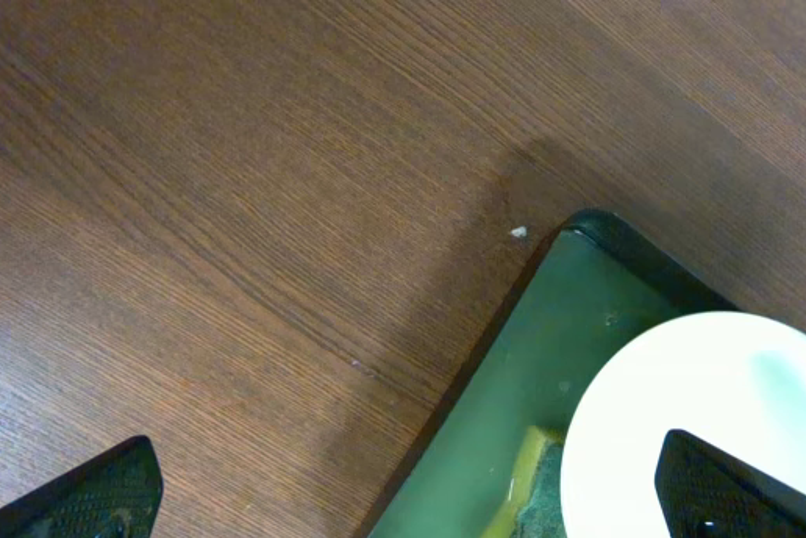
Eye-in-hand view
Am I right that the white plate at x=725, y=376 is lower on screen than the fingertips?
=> no
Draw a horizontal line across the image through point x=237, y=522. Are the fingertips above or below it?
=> above
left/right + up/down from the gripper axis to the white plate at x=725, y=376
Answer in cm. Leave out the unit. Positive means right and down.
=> (19.8, 12.1)
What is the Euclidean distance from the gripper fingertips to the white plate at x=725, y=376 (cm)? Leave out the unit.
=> 30.0
